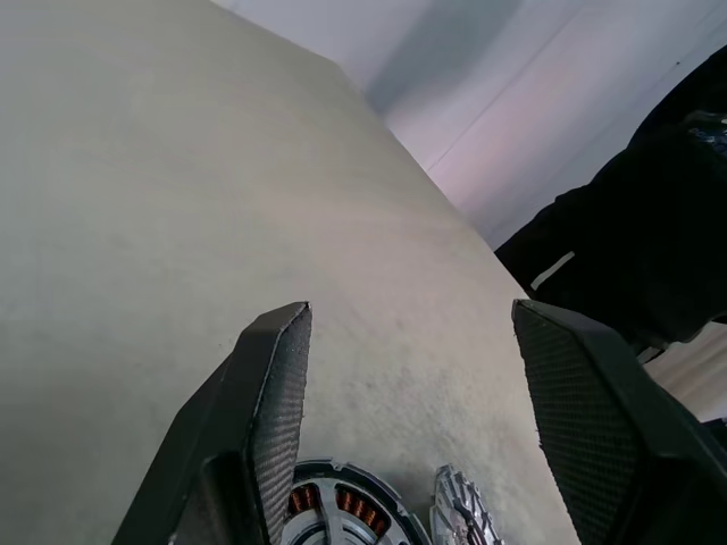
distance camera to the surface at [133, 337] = 0.19 m
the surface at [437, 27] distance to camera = 0.87 m
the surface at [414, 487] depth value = 0.23 m
